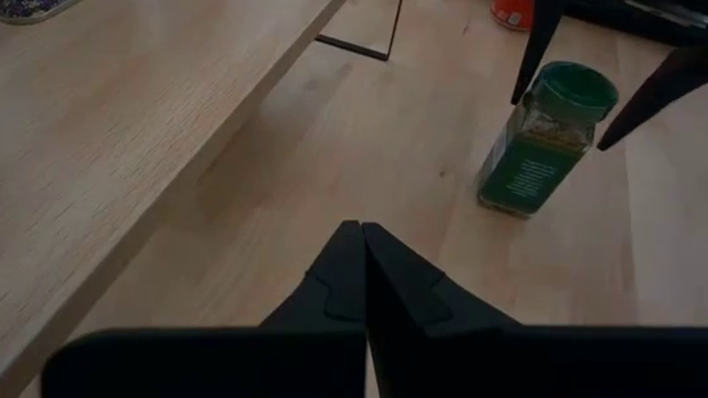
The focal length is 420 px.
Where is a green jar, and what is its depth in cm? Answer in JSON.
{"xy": [545, 141], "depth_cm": 26.1}
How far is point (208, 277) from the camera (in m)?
0.262
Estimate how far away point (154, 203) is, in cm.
11.4
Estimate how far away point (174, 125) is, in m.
0.133
